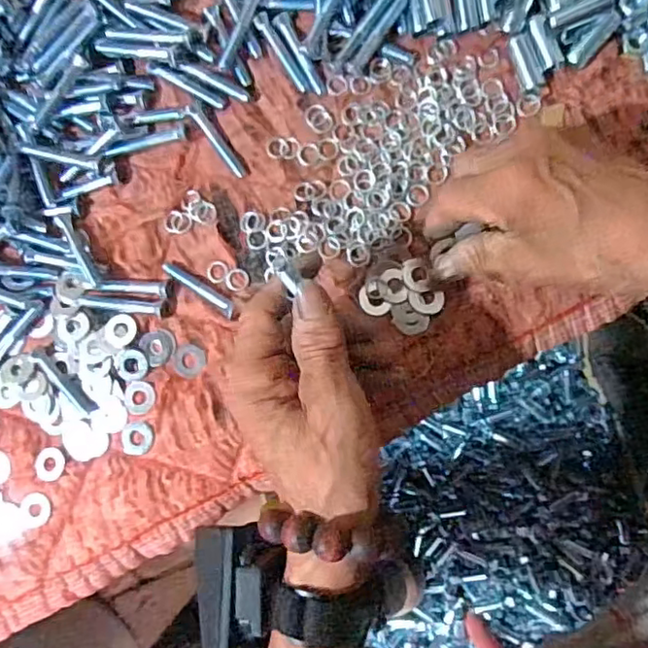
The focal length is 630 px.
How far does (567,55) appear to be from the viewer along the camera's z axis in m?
0.392

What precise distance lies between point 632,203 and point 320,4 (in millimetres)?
222

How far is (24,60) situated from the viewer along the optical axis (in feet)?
1.313

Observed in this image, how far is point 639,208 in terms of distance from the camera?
0.307 meters

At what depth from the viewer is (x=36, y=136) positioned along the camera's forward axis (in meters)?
0.406

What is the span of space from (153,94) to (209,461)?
243 millimetres

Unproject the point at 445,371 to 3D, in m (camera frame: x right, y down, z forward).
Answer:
(0.076, 0.030, 0.401)

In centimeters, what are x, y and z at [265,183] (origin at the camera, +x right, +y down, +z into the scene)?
(-3.8, -9.0, 40.4)

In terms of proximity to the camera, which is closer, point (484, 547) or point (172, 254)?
point (172, 254)

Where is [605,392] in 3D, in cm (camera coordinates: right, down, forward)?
(32.3, 8.0, 74.2)

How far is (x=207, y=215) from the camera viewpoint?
0.404 m

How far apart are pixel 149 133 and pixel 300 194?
0.357ft

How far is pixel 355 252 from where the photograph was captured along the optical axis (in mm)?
399

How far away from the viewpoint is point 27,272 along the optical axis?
0.407 meters

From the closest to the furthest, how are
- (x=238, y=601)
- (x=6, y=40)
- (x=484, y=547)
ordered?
(x=238, y=601), (x=6, y=40), (x=484, y=547)

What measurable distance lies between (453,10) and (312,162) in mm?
124

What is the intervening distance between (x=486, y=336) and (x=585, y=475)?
41.8 centimetres

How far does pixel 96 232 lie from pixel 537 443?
55.7 centimetres

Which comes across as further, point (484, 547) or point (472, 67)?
point (484, 547)

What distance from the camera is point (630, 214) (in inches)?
12.06

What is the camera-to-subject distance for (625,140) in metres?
0.396

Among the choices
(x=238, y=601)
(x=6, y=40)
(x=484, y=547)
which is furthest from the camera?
(x=484, y=547)
